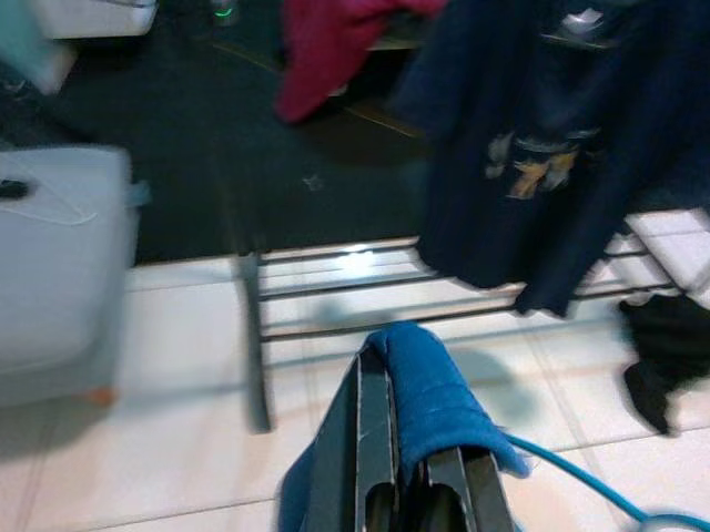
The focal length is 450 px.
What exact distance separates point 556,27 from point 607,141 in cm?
16.8

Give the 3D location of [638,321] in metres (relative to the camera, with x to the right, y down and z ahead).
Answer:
(0.687, 0.139, 1.088)

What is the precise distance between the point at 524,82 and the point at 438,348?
0.60 meters

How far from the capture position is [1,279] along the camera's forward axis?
2.467 feet

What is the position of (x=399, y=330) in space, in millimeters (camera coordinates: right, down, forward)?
(10, 15, 104)

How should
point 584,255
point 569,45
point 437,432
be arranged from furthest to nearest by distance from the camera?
point 584,255 → point 569,45 → point 437,432

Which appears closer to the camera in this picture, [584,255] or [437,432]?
[437,432]

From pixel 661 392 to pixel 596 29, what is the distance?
83.3 centimetres

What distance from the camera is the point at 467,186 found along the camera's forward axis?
73.7 centimetres

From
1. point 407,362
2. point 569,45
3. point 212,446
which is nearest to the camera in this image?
point 407,362

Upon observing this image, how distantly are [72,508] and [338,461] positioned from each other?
1.05 metres

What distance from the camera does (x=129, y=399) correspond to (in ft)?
3.24

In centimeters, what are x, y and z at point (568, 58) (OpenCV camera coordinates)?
(26.7, -26.2, 56.3)

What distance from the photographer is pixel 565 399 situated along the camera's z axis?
1.03 m

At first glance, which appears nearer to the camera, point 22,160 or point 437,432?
point 437,432

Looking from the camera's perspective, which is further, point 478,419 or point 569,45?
point 569,45

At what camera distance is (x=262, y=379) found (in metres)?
0.90

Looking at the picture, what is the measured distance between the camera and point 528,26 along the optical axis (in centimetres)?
55.4

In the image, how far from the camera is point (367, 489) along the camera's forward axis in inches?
2.56

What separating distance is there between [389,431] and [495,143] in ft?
2.18

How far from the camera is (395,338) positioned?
103 millimetres

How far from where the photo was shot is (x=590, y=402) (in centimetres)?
102.5
